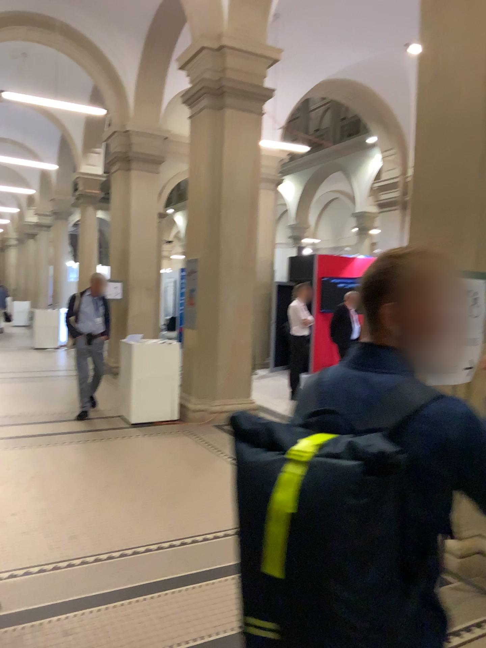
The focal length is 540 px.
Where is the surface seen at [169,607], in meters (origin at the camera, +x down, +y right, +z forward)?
(1.48, -0.39, 2.80)

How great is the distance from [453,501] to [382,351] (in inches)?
13.6

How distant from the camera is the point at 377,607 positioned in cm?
95

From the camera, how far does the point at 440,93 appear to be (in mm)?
3398

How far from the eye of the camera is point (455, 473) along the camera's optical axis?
1.10 meters

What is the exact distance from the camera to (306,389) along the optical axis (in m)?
1.25

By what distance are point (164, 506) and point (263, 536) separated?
10.8ft

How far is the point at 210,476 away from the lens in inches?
189

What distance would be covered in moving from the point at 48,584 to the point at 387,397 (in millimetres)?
2659

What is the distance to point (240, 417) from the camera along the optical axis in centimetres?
117

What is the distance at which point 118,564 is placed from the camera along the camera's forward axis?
3.21m

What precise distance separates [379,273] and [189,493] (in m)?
3.58

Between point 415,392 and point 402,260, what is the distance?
0.28 metres

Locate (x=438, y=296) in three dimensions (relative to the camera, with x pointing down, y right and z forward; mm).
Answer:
(-56, 415, 1153)

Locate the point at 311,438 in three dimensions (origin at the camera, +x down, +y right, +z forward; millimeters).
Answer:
(229, 133, 1063)

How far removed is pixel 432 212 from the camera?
11.4 ft

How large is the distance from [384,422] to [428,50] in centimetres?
318

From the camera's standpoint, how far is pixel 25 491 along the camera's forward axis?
425 centimetres
